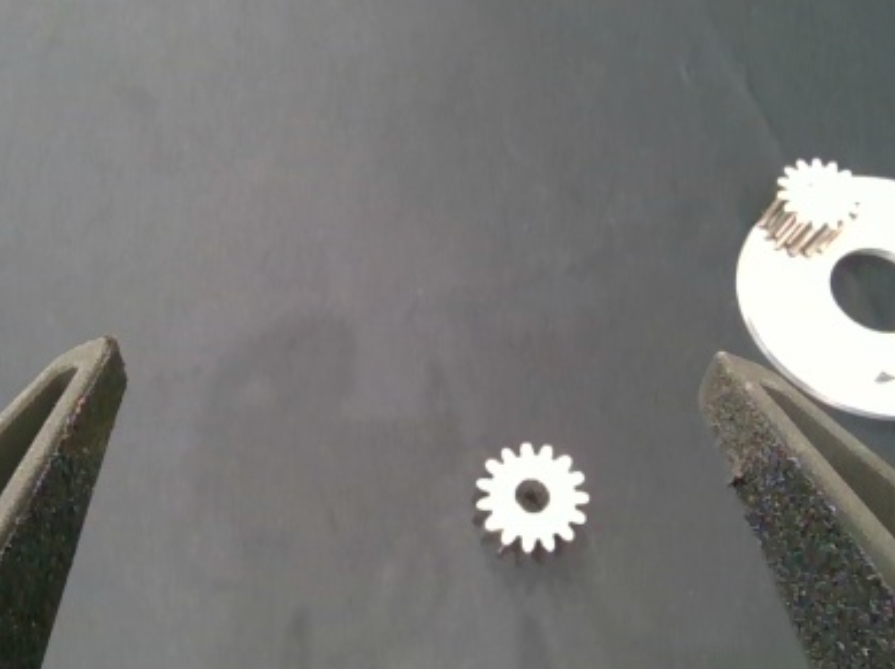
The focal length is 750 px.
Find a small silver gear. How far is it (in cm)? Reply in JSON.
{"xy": [815, 208], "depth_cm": 38.6}
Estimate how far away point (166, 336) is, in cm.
41.5
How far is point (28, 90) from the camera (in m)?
0.485
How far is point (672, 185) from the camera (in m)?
0.431
